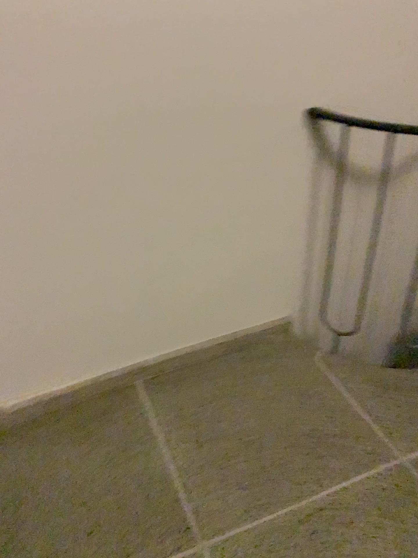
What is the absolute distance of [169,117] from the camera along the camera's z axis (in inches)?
53.5

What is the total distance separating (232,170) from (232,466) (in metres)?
0.95

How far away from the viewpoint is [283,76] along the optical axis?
1.43 meters

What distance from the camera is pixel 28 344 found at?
1561 mm

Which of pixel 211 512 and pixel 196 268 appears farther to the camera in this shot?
pixel 196 268

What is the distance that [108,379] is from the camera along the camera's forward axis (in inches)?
69.3

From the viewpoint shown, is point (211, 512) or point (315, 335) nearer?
point (211, 512)

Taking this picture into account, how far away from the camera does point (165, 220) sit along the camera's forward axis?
153 cm

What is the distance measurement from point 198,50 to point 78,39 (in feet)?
1.07

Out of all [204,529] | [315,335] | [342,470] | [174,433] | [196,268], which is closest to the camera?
[204,529]

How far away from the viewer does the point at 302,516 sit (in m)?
1.32

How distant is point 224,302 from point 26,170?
877 millimetres

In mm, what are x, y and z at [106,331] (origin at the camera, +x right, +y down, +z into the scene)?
(-364, 209, 1662)

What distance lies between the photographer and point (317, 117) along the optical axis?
5.09ft

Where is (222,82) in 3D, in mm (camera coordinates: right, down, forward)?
(41, -560, 1366)

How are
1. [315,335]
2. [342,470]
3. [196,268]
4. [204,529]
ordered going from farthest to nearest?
1. [315,335]
2. [196,268]
3. [342,470]
4. [204,529]

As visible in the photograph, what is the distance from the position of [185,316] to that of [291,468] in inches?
25.7

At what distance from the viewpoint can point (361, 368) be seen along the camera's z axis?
5.91 feet

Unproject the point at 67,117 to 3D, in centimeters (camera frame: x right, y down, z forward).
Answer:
(-38, -42, 125)

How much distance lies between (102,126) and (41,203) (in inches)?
11.1

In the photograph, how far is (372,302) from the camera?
7.17 ft

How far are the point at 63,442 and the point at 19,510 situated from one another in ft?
0.79

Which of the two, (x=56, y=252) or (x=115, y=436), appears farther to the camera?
(x=115, y=436)
